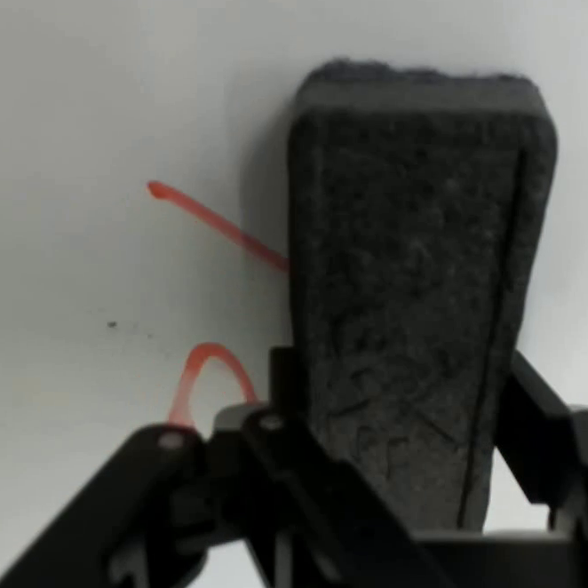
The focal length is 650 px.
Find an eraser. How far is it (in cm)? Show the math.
Location: (414, 251)
Opposite edges: (290, 287), (523, 309)
Size in pixels = sqrt((523 - 290)^2 + (309 - 287)^2) = 234 px
True size ≈ 4.9 cm
Distance from the camera = focal length * true size / size in pixels = 650 * 4.9 / 234 = 13.6 cm
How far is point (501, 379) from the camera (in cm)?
14.4
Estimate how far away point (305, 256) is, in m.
0.13
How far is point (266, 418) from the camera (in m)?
0.12
